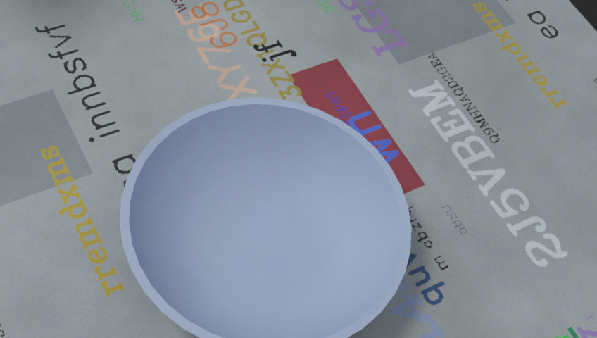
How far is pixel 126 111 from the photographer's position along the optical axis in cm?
31.6

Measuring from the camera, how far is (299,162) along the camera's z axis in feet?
0.998

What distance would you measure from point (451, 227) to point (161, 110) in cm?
12.2

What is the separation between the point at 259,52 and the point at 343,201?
0.083 metres

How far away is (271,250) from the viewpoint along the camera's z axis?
0.289m

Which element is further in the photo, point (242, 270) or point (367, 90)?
point (367, 90)

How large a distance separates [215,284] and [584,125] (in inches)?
7.00

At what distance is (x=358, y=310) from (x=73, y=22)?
0.565ft

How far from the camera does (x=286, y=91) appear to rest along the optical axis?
33.4 centimetres

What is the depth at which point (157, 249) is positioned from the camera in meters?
0.273

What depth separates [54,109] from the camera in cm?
31.2

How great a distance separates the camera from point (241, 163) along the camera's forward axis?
0.302 meters

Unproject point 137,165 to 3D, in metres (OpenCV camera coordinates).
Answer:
(-0.055, -0.001, 0.274)

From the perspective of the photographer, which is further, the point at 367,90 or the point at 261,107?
the point at 367,90

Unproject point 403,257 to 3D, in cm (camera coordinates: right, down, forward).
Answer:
(3.5, 3.0, 27.1)

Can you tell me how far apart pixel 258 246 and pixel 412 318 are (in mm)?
61

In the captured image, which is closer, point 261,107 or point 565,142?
point 261,107

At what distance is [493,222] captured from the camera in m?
0.315

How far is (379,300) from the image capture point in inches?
10.27

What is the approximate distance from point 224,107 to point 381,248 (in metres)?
0.076

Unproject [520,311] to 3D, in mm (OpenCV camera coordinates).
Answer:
(81, 52, 296)
